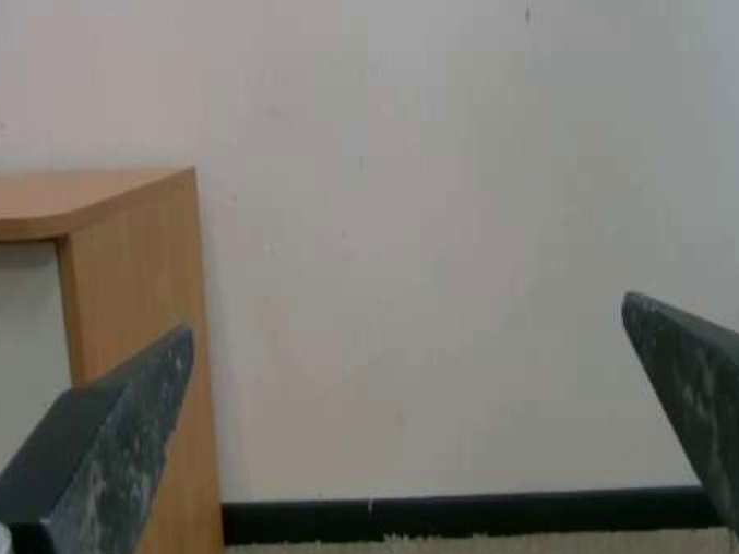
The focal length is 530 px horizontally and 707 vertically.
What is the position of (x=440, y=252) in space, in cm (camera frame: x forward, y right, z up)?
(75.3, 9.9, 2.7)

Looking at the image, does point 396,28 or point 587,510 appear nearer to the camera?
point 396,28

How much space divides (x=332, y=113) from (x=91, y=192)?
1.042 ft

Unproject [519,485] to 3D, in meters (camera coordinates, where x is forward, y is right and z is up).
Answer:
(0.826, 0.230, -0.241)

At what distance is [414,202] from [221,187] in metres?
0.265

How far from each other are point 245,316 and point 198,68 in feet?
0.858

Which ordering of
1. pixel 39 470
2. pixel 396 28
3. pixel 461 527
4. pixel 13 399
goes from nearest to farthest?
pixel 39 470
pixel 13 399
pixel 396 28
pixel 461 527

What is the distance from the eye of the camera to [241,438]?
801mm

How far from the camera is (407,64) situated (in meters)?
0.704

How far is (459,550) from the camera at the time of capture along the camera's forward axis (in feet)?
2.681

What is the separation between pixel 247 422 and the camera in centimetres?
79.7

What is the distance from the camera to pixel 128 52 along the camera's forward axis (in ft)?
2.285

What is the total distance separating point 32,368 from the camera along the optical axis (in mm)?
419

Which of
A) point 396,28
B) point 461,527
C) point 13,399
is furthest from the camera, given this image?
point 461,527

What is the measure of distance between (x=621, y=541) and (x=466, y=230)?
44.4 cm

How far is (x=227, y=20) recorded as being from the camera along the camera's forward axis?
0.690 meters

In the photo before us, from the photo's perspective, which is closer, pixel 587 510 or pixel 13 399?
pixel 13 399

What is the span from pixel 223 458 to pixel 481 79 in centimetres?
55.5

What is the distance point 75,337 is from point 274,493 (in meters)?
0.465

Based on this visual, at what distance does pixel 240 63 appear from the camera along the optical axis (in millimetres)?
700

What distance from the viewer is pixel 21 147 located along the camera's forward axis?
2.356ft

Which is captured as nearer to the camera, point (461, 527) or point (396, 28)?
point (396, 28)

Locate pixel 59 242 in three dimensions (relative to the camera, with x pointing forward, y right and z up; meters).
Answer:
(0.398, -0.232, 0.020)
